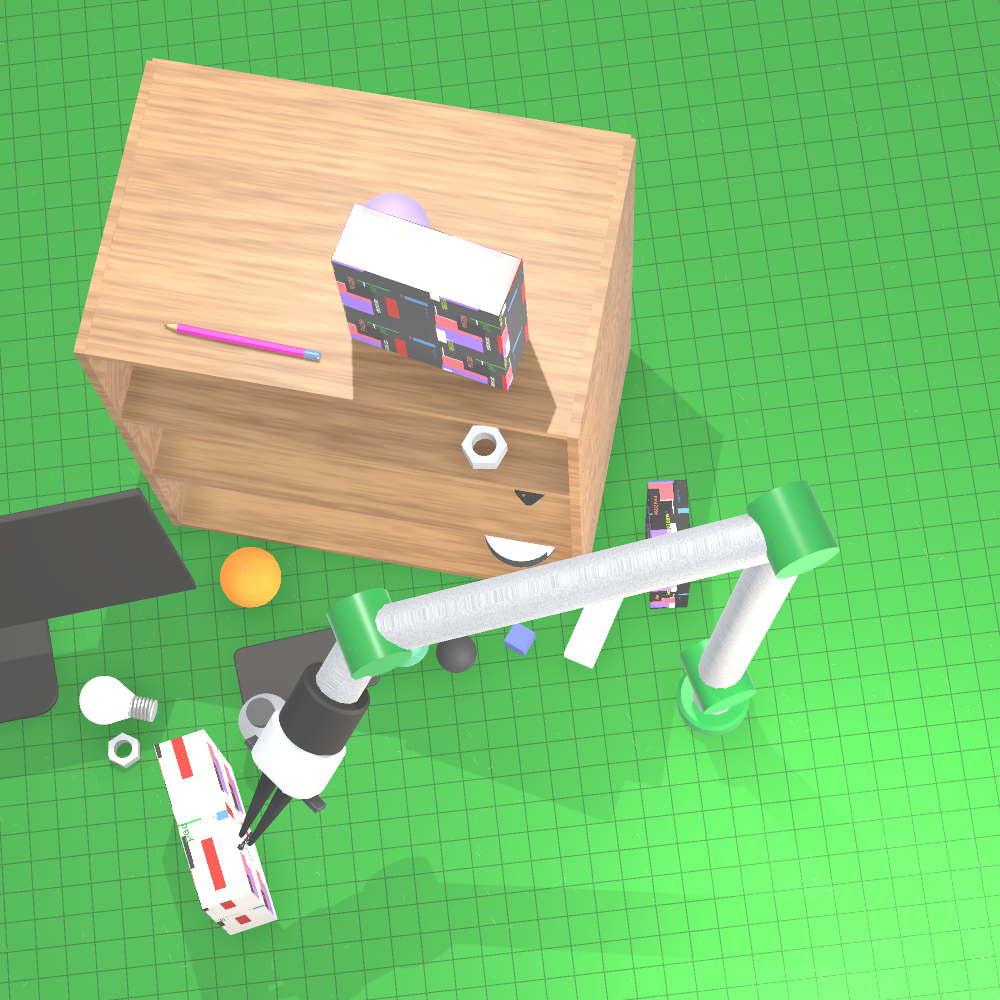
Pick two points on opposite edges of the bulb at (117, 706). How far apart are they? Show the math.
Real size ≈ 7.7 cm
Edges: (82, 689), (144, 720)
Size in pixels = √((144 − 82)² + (720 − 689)²) = 69 px
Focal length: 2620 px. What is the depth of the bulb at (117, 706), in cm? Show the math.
Depth = focal length × real size / size in pixels = 2620 × 7.7 / 69 = 292.4 cm
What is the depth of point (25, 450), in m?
3.005
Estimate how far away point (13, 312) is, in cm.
305.4
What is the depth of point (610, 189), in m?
2.442
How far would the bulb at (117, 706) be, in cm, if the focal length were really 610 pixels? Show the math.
Depth = focal length × real size / size in pixels = 610 × 7.7 / 69 = 68.1 cm
